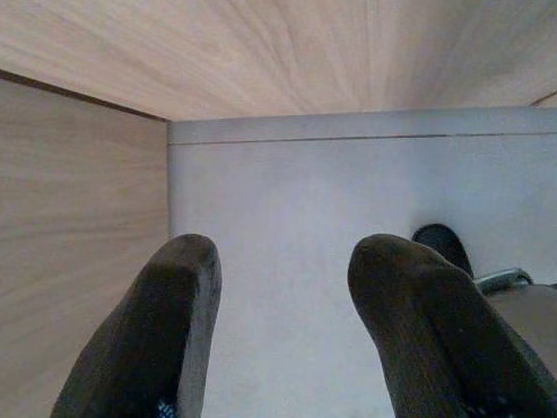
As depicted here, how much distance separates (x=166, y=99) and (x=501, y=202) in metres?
0.46

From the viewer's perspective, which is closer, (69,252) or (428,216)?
(69,252)

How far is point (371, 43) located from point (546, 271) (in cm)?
46.9

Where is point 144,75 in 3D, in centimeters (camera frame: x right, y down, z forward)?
(-12.1, -12.0, 40.9)

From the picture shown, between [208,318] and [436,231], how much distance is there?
0.61 m

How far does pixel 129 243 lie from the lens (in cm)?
60.5

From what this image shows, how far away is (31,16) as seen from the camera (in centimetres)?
26.2

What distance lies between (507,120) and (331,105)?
239 mm

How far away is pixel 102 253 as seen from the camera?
21.32 inches

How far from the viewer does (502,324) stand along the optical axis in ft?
0.21

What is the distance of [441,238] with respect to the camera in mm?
638

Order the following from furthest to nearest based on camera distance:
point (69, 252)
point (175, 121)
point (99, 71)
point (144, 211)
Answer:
1. point (175, 121)
2. point (144, 211)
3. point (69, 252)
4. point (99, 71)

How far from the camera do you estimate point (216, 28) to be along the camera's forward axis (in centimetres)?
29.1

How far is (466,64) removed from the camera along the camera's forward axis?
15.34 inches

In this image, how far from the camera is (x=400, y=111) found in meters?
0.64

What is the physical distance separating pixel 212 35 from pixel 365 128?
0.39 m

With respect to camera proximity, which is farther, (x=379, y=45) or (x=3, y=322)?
(x=3, y=322)

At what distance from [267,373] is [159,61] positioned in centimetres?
52.9

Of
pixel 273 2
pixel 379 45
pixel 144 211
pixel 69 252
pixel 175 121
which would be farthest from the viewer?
pixel 175 121

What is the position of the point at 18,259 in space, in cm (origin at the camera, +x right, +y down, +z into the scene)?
(-24.2, 4.7, 41.2)

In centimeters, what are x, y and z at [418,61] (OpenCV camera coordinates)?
(11.3, -12.0, 37.9)

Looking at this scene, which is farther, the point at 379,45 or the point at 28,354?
the point at 28,354

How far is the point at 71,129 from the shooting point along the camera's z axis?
47.8 centimetres
